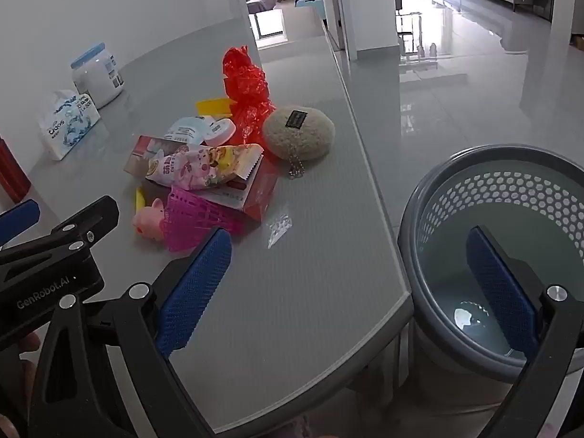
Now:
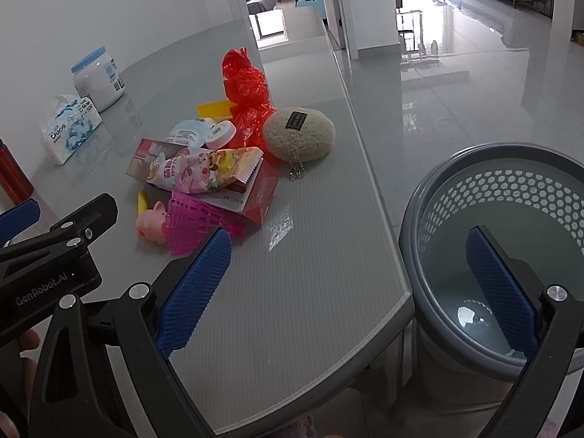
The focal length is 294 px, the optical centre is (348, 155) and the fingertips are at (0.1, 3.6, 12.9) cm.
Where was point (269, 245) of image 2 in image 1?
[268, 243]
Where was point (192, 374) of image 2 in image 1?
[189, 372]
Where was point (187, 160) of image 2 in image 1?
[187, 156]
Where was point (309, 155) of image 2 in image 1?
[308, 154]
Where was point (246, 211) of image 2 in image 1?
[246, 208]
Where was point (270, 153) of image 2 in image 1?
[269, 151]
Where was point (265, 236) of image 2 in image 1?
[264, 234]
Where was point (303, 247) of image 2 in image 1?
[302, 245]
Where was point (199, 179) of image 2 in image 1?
[199, 175]
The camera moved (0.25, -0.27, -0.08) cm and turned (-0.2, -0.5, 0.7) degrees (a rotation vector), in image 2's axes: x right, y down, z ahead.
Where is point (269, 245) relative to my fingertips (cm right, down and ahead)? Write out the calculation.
In image 1: (268, 243)
Lens distortion: small
Corrected for the turn = (268, 243) rotated by (0.2, 0.5, -0.7) degrees = (272, 243)
Parallax in x = 272 − 269 = 3 px, too small to triangulate
Estimated depth ≈ 23.6 cm
Right of the camera ≈ -6.8 cm
Down from the camera ≈ 7.7 cm
Offset = (right, down, depth) − fingertips = (-6.8, 7.7, 23.6) − (0.1, 3.6, 12.9) = (-6.9, 4.1, 10.7) cm
If I closed now, would that point be between the fingertips? no
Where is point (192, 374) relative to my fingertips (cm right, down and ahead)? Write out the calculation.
In image 1: (189, 372)
Lens distortion: too large to triangulate
Estimated depth ≈ 14.7 cm
Right of the camera ≈ -11.5 cm
Down from the camera ≈ 16.2 cm
Offset = (right, down, depth) − fingertips = (-11.5, 16.2, 14.7) − (0.1, 3.6, 12.9) = (-11.6, 12.6, 1.8) cm
If I closed now, would that point be between the fingertips? no
